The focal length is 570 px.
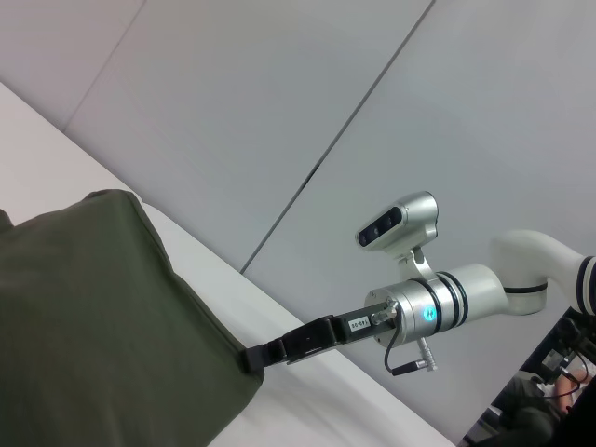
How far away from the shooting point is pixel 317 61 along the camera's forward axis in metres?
0.84

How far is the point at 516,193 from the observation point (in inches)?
30.51

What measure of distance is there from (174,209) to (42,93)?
304 mm

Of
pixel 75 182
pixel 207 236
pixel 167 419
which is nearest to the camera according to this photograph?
pixel 167 419

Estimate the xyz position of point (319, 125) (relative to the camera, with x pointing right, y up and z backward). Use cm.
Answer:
(4.2, 15.1, -83.7)

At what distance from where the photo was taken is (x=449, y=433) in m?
0.79

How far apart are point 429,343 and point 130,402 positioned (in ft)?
1.67

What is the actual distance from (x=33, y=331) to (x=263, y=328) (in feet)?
1.16

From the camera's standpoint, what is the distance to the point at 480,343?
0.79m

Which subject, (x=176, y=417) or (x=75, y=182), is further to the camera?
(x=75, y=182)

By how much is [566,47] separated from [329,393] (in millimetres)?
545

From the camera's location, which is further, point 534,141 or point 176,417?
point 534,141

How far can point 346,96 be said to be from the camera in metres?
0.83

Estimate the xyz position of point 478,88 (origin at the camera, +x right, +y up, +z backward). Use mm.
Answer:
(256, 190, -785)

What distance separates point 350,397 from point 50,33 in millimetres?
746

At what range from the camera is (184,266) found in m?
0.72

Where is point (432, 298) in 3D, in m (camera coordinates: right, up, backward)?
(0.136, -0.069, -0.550)

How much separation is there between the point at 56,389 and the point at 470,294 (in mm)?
387

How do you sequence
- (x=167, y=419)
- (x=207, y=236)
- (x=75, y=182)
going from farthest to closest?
(x=207, y=236), (x=75, y=182), (x=167, y=419)

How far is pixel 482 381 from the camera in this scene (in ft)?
2.58

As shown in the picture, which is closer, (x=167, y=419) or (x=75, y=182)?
(x=167, y=419)

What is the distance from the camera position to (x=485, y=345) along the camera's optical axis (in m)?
0.79

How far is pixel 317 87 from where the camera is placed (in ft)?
2.75
